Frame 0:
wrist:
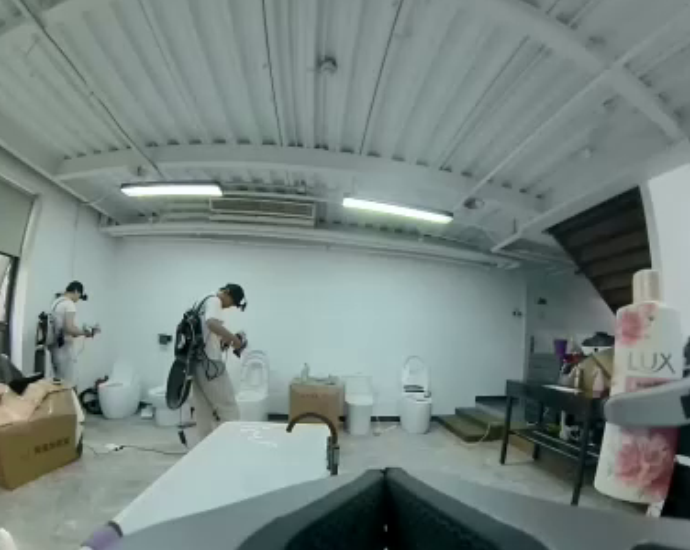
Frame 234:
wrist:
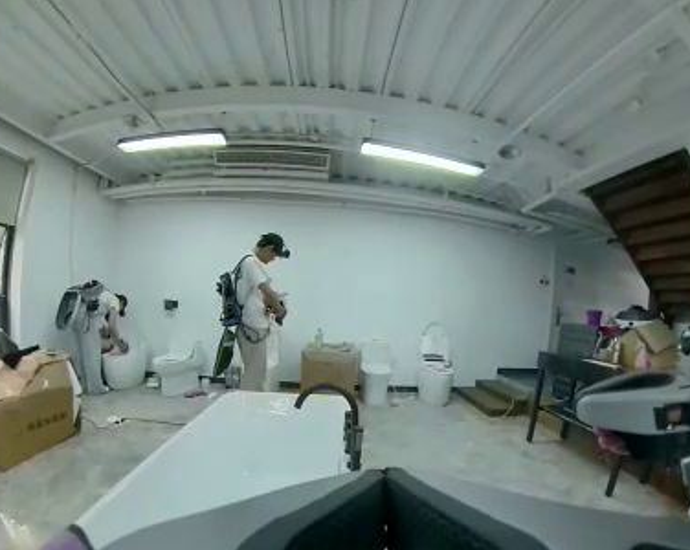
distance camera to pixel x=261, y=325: 2.1 m
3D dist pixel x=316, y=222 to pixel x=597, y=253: 4.5 m
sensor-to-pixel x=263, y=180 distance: 3.1 m
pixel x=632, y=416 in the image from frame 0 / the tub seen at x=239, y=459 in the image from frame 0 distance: 1.5 m
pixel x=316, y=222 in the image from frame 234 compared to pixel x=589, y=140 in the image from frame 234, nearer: pixel x=589, y=140 in the image from frame 234
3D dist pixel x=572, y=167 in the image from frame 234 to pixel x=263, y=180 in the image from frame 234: 3.1 m
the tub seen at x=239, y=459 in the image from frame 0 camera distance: 1.2 m
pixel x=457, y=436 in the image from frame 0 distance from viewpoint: 2.7 m
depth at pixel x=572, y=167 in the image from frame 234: 2.1 m
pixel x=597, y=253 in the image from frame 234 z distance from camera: 3.6 m
